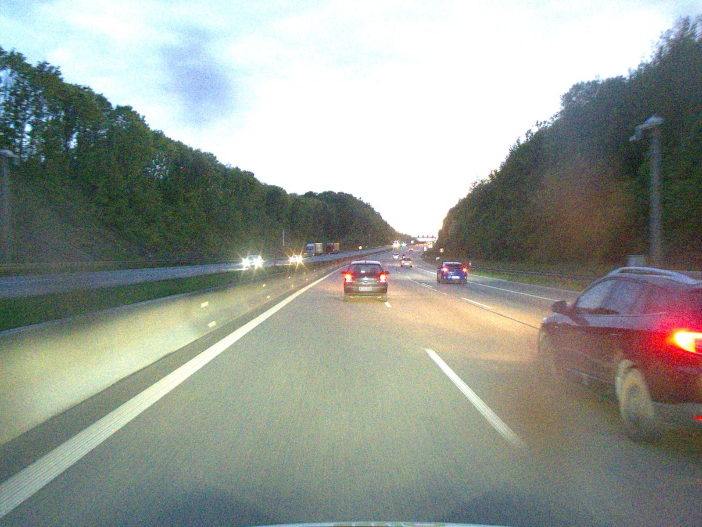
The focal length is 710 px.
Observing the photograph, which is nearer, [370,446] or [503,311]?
[370,446]

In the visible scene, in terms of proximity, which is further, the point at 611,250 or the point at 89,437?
the point at 611,250

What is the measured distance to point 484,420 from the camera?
6.85m

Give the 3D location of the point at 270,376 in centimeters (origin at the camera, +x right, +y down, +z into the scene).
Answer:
(-106, 142, 935)

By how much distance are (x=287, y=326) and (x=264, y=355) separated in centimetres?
461

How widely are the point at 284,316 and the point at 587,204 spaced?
6348 centimetres

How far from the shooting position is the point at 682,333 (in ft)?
18.0

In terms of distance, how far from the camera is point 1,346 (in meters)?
6.01

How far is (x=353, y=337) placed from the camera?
13.8 metres

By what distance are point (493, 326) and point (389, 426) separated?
34.8 feet

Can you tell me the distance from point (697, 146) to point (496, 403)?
51059 mm

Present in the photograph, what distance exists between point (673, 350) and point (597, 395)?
79.6 inches

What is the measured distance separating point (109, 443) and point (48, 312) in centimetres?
305

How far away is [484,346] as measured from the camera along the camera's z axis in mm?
12815

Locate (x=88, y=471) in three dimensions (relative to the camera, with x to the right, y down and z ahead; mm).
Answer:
(-1866, 1413, 5056)

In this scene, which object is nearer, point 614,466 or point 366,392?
point 614,466

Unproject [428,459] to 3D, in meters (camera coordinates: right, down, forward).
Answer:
(0.60, 1.44, 5.49)

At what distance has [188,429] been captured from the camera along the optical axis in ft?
20.6

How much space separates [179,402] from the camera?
24.3 feet

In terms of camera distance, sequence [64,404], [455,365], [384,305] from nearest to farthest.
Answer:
1. [64,404]
2. [455,365]
3. [384,305]

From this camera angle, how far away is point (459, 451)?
226 inches

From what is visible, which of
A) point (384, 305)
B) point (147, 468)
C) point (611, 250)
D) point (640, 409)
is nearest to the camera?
point (147, 468)

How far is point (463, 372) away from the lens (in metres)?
9.78
